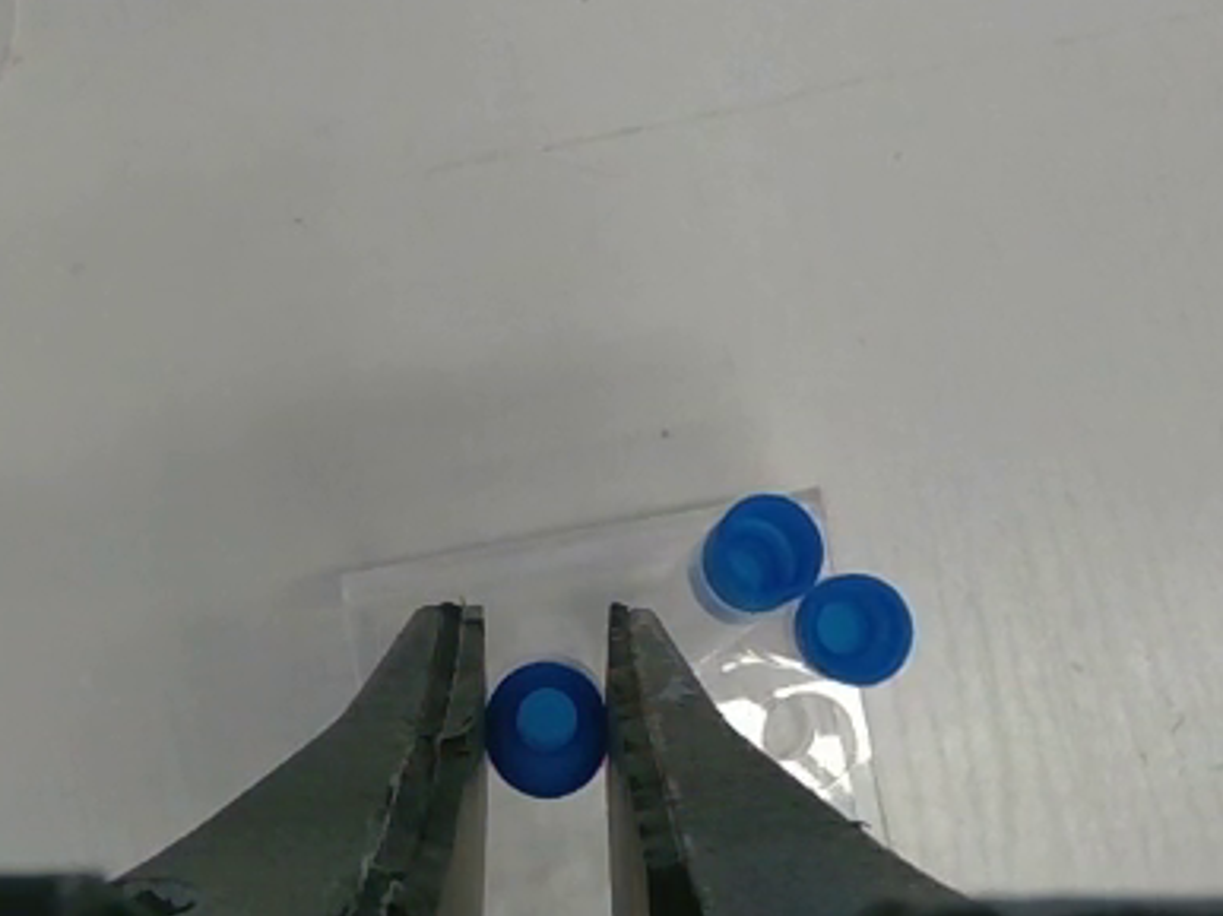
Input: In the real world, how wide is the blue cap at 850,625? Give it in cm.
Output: 1.3 centimeters.
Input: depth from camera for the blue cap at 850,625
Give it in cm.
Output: 15.9 centimeters.
